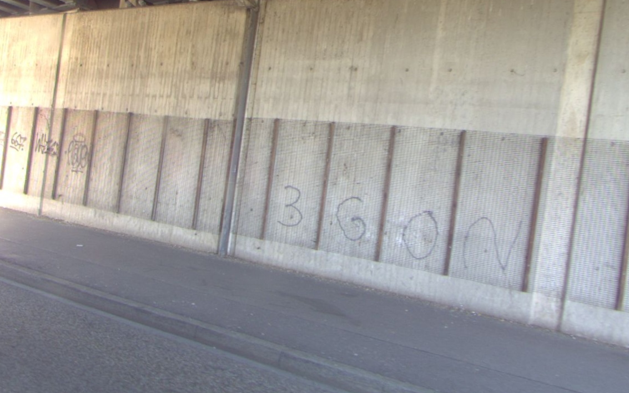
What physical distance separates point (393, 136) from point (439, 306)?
8.09ft

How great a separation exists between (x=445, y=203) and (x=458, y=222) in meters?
0.31

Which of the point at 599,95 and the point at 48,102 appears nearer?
the point at 599,95

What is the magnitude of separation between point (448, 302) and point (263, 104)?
175 inches

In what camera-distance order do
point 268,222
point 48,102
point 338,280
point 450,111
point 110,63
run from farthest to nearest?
point 48,102
point 110,63
point 268,222
point 338,280
point 450,111

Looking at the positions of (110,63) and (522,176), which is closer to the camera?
(522,176)

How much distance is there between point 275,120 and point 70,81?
563cm

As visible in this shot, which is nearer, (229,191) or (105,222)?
(229,191)

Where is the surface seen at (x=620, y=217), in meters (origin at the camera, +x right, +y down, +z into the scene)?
(3.78, 0.25, 6.94)

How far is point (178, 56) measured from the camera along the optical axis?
10607 millimetres

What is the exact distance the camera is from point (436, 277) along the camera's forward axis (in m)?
7.95

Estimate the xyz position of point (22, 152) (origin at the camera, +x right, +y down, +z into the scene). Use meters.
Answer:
(-7.02, -1.02, 12.87)

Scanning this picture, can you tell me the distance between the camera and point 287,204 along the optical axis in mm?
9255

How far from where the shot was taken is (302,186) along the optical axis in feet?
29.9

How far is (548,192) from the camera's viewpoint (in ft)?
24.1

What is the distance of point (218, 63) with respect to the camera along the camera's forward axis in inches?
398

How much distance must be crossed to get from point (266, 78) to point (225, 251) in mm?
3027

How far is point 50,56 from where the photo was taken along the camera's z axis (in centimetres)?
1258

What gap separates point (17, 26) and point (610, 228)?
44.1 feet

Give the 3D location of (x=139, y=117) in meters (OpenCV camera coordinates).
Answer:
(-3.57, -1.55, 11.04)

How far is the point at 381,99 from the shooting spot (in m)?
8.54

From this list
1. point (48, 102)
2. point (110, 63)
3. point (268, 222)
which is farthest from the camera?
point (48, 102)

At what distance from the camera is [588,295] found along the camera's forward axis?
7053 millimetres
